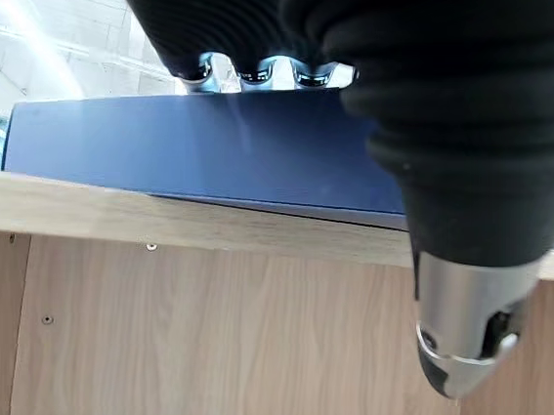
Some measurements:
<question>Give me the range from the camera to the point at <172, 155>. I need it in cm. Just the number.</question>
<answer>12.8</answer>
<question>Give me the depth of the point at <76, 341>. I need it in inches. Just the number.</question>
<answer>11.7</answer>
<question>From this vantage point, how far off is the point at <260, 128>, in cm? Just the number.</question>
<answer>12.4</answer>
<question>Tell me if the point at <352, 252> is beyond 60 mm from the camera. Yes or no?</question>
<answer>yes</answer>
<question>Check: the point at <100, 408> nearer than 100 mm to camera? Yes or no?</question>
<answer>no</answer>
